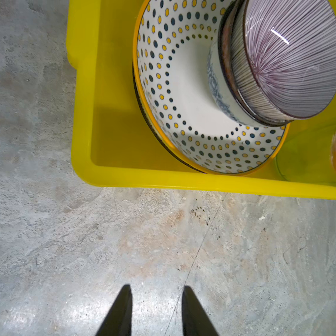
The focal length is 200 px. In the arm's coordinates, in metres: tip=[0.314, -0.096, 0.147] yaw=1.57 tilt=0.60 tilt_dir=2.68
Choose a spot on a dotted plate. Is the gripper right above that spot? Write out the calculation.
Dotted plate: at (182, 100)
Going straight down, the gripper lands at: (117, 237)
Error right in the image ≈ 0.065 m
Error up in the image ≈ 0.142 m
Image right, in the arm's axes = (cos(yaw), sin(yaw)) = (cos(1.57), sin(1.57)) = (0.001, 1.000)
Image up, in the arm's axes = (-sin(yaw), cos(yaw)) = (-1.000, 0.001)
Move = error right × image right + error up × image up = 0.065 × (0.001, 1.000) + 0.142 × (-1.000, 0.001) = (-0.142, 0.065) m
New position = tip + move = (0.314, -0.096) + (-0.142, 0.065) = (0.172, -0.031) m
Length of the move = √((-0.142)² + 0.065²) = 0.156 m
Lined up (within 0.02 m)? 0.156 ≥ 0.02, so no
